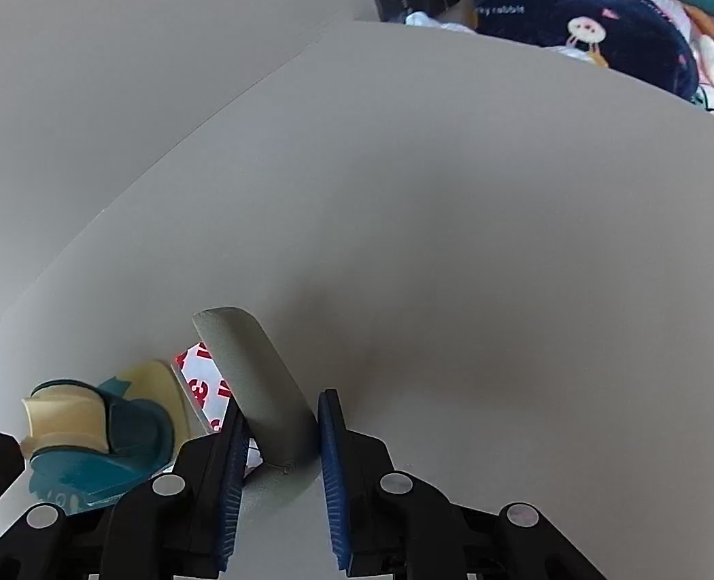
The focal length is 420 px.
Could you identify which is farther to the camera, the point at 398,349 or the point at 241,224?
the point at 241,224

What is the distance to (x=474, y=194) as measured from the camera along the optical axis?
20.2cm

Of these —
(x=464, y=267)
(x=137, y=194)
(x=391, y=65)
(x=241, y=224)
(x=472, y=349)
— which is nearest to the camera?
(x=472, y=349)

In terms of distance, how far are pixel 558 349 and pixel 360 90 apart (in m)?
0.228

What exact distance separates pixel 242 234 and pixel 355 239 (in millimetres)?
65

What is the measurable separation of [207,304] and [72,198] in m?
0.162

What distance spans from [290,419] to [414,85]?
252 millimetres

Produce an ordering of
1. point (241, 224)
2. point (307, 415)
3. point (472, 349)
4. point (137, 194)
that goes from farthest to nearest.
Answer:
point (137, 194) > point (241, 224) > point (472, 349) > point (307, 415)

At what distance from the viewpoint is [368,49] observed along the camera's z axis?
0.322 metres

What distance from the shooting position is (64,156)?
233 millimetres

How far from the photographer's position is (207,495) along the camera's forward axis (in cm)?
7.3

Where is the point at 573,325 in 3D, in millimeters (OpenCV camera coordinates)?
(88, 13, 152)

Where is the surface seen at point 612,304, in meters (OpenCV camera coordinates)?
(0.109, 0.005, 0.153)

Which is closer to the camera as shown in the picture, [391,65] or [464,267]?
[464,267]

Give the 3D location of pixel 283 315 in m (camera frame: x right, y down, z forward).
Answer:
(-0.032, 0.011, 0.184)

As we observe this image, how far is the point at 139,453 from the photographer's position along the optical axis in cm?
14.3

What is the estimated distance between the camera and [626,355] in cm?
14.0

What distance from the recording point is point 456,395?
148mm

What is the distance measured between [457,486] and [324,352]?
0.076 m

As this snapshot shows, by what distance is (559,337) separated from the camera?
0.496 feet

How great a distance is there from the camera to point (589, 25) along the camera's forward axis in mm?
345

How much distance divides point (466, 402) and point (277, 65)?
0.329m

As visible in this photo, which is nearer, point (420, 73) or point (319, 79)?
point (420, 73)
